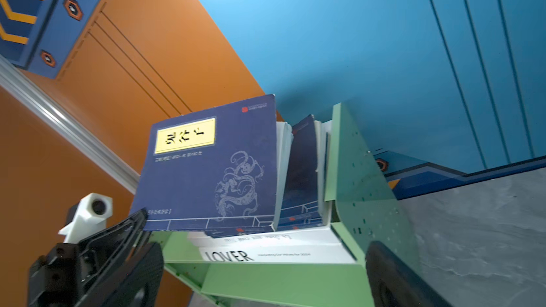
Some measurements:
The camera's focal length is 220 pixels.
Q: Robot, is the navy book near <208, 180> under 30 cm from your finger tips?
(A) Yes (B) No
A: (A) Yes
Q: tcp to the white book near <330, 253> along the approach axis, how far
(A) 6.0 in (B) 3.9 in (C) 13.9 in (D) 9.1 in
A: (B) 3.9 in
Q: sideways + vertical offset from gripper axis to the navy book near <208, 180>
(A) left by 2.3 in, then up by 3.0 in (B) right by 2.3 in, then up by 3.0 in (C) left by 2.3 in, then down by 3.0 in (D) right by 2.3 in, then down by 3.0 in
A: (C) left by 2.3 in, then down by 3.0 in
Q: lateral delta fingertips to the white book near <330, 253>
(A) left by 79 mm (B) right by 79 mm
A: (B) right by 79 mm
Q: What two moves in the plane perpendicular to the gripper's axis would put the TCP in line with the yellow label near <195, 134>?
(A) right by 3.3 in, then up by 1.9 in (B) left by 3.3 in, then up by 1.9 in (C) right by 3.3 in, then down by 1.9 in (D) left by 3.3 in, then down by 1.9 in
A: (D) left by 3.3 in, then down by 1.9 in
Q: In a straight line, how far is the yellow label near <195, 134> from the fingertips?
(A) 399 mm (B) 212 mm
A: (B) 212 mm
